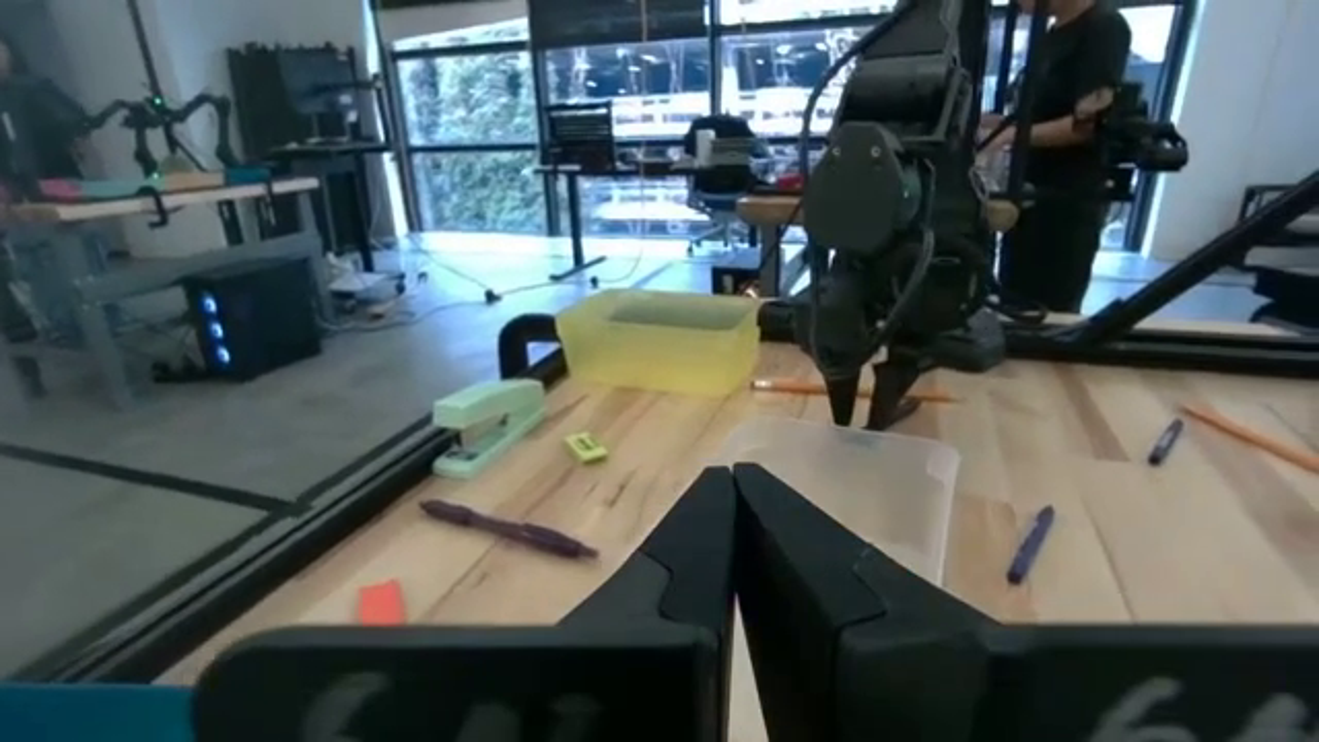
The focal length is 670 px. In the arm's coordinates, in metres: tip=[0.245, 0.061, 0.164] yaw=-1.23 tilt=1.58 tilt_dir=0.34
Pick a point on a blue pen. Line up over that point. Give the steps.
Blue pen: at (1027, 553)
Where the gripper would land: below the picture
Error right in the picture ≈ 0.193 m
Error up in the picture ≈ 0.227 m
Picture right, in the arm's axes = (cos(yaw), sin(yaw)) = (cos(-1.23), sin(-1.23)) = (0.334, -0.942)
Picture up, in the arm's axes = (-sin(yaw), cos(yaw)) = (0.942, 0.334)
Move = error right * picture right + error up * picture up = 0.193 * (0.334, -0.942) + 0.227 * (0.942, 0.334) = (0.278, -0.106) m
Target = tip + move = (0.245, 0.061) + (0.278, -0.106) = (0.523, -0.045) m
Distance to move = sqrt(0.278^2 + (-0.106)^2) = 0.298 m
Lined up before moving (within 0.02 m)? 0.298 >= 0.02, so no
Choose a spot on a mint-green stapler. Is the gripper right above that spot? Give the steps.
Mint-green stapler: at (491, 411)
Where the gripper would land: below the picture
Error right in the picture ≈ -0.149 m
Error up in the picture ≈ 0.380 m
Picture right, in the arm's axes = (cos(yaw), sin(yaw)) = (cos(-1.23), sin(-1.23)) = (0.334, -0.942)
Picture up, in the arm's axes = (-sin(yaw), cos(yaw)) = (0.942, 0.334)
Move = error right * picture right + error up * picture up = -0.149 * (0.334, -0.942) + 0.380 * (0.942, 0.334) = (0.308, 0.267) m
Target = tip + move = (0.245, 0.061) + (0.308, 0.267) = (0.553, 0.328) m
Distance to move = sqrt(0.308^2 + 0.267^2) = 0.408 m
Lined up (within 0.02 m)? 0.408 >= 0.02, so no
